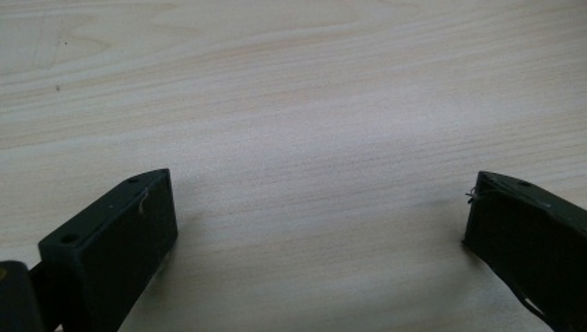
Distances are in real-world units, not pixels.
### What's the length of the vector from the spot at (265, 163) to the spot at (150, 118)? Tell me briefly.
Estimated: 5.5 cm.

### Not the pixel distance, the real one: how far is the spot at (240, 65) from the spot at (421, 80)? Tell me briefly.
My estimate is 8.3 cm.

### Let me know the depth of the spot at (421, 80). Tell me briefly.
13.4 cm, roughly.

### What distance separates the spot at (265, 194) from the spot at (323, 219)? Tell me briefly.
approx 2.4 cm

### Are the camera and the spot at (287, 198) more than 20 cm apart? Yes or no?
No.

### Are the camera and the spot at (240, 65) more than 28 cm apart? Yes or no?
No.

